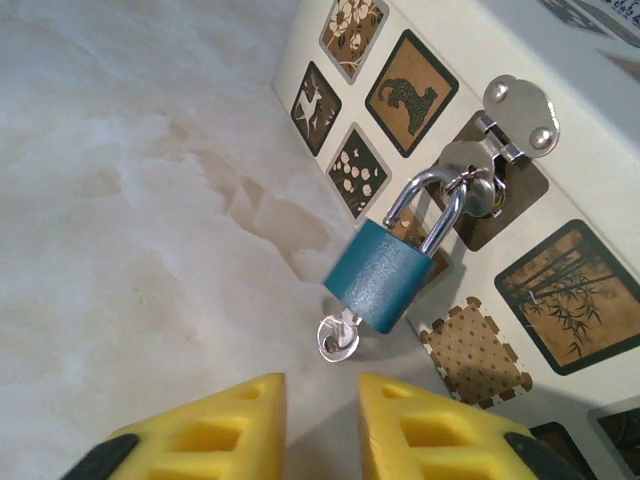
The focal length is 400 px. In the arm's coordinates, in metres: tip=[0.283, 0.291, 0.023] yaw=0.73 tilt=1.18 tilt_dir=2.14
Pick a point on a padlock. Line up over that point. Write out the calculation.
Padlock: at (381, 272)
Spot straight below the gripper: (300, 412)
Error right in the image ≈ 0.012 m
Error up in the image ≈ 0.030 m
Image right, in the arm's axes = (cos(yaw), sin(yaw)) = (cos(0.73), sin(0.73)) = (0.745, 0.667)
Image up, in the arm's axes = (-sin(yaw), cos(yaw)) = (-0.667, 0.745)
Move = error right * image right + error up * image up = 0.012 * (0.745, 0.667) + 0.030 * (-0.667, 0.745) = (-0.011, 0.030) m
Target = tip + move = (0.283, 0.291) + (-0.011, 0.030) = (0.272, 0.321) m
Length of the move = sqrt((-0.011)^2 + 0.030^2) = 0.032 m
Lined up before moving (within 0.02 m)? 0.032 >= 0.02, so no
